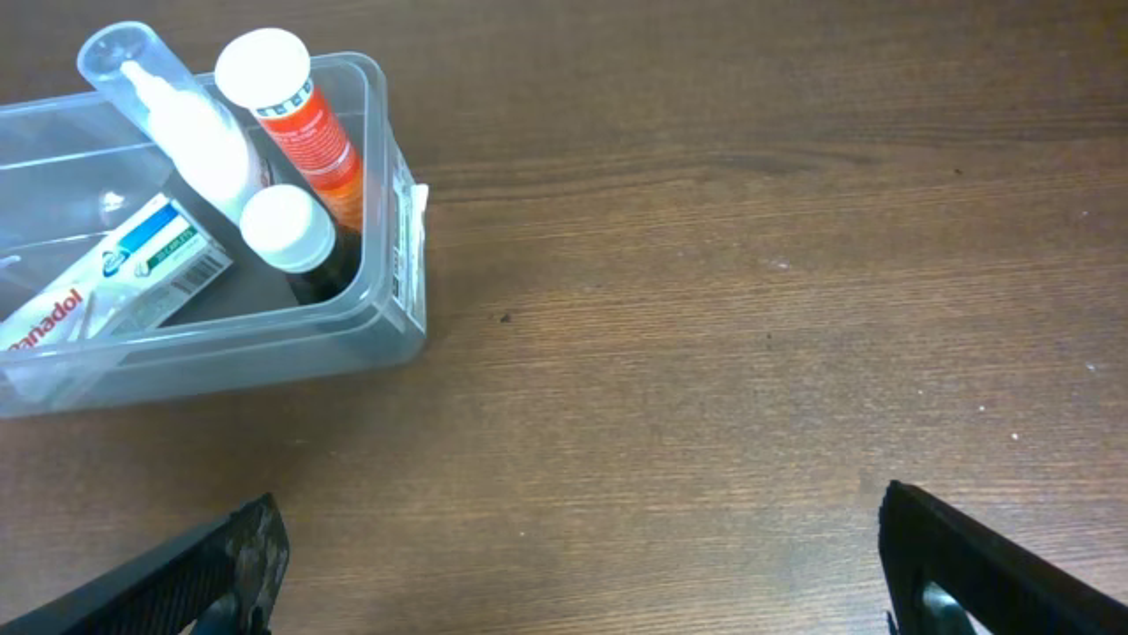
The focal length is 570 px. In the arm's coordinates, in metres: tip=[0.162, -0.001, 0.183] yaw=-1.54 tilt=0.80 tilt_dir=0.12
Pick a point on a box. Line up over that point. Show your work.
Box: pixel (83, 168)
Going straight down, the gripper lands at: (593, 534)
Gap right in the image ~ -0.278 m
Gap up in the image ~ 0.185 m
Image right, in the arm's axes = (cos(yaw), sin(yaw)) = (cos(-1.54), sin(-1.54)) = (0.031, -1.000)
Image up, in the arm's axes = (-sin(yaw), cos(yaw)) = (1.000, 0.031)
Move = gap right * image right + gap up * image up = -0.278 * (0.031, -1.000) + 0.185 * (1.000, 0.031) = (0.176, 0.284) m
Target = tip + move = (0.162, -0.001) + (0.176, 0.284) = (0.338, 0.283) m
Length of the move = sqrt(0.176**2 + 0.284**2) = 0.334 m
Already lined up (within 0.02 m)? 0.334 >= 0.02, so no
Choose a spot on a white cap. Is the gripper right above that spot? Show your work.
White cap: pixel (288, 228)
Going straight down, the gripper lands at: (593, 534)
Gap right in the image ~ -0.113 m
Gap up in the image ~ 0.108 m
Image right, in the arm's axes = (cos(yaw), sin(yaw)) = (cos(-1.54), sin(-1.54)) = (0.031, -1.000)
Image up, in the arm's axes = (-sin(yaw), cos(yaw)) = (1.000, 0.031)
Move = gap right * image right + gap up * image up = -0.113 * (0.031, -1.000) + 0.108 * (1.000, 0.031) = (0.104, 0.116) m
Target = tip + move = (0.162, -0.001) + (0.104, 0.116) = (0.266, 0.115) m
Length of the move = sqrt(0.104**2 + 0.116**2) = 0.156 m
Lined up (within 0.02 m)? 0.156 >= 0.02, so no
